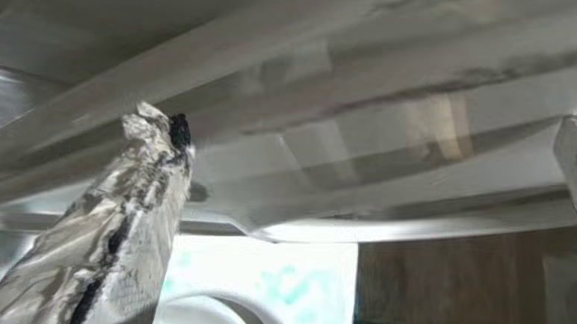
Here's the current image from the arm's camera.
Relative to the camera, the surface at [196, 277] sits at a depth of 43 cm.
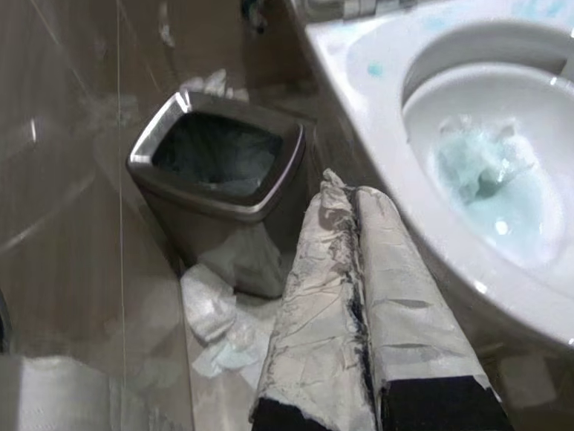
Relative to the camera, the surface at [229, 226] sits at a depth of 67 cm.
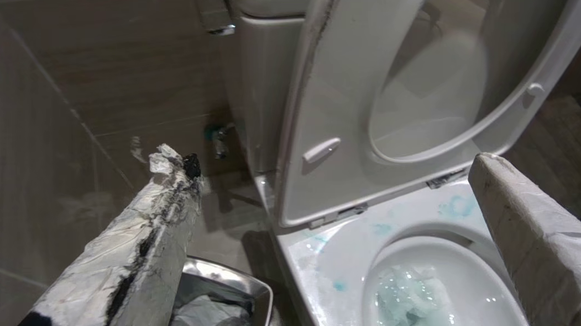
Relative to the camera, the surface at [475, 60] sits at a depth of 41 cm.
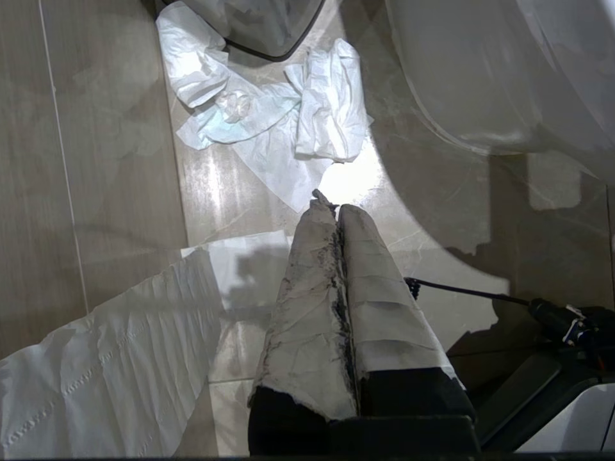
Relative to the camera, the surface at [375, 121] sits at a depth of 59 cm.
